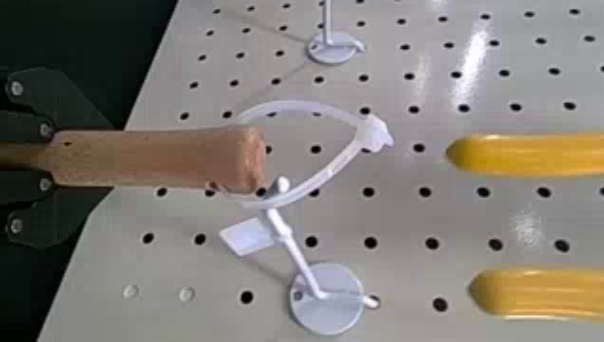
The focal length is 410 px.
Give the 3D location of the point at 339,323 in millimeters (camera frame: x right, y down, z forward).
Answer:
(16, 66, 180)

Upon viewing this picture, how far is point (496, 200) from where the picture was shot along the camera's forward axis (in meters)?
0.21

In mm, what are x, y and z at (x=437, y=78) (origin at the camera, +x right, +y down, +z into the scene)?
(85, -58, 261)

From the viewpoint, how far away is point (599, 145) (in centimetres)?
11.7

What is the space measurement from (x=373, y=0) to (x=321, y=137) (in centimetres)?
14.0

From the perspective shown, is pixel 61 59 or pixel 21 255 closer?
pixel 21 255

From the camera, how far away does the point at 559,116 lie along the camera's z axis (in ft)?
0.77

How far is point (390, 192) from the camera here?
0.714ft

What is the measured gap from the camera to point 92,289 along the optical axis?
20.0 centimetres

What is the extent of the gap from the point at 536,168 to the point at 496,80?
0.16m

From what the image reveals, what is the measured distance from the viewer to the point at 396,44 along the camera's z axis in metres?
0.28

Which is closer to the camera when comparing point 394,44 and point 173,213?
point 173,213

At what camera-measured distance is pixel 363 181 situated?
8.79 inches

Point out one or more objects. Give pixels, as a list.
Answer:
- hook (321, 289)

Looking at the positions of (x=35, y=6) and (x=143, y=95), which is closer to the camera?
(x=143, y=95)

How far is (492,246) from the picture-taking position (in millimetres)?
200

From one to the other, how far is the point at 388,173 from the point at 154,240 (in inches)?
5.08

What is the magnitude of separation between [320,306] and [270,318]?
23 millimetres
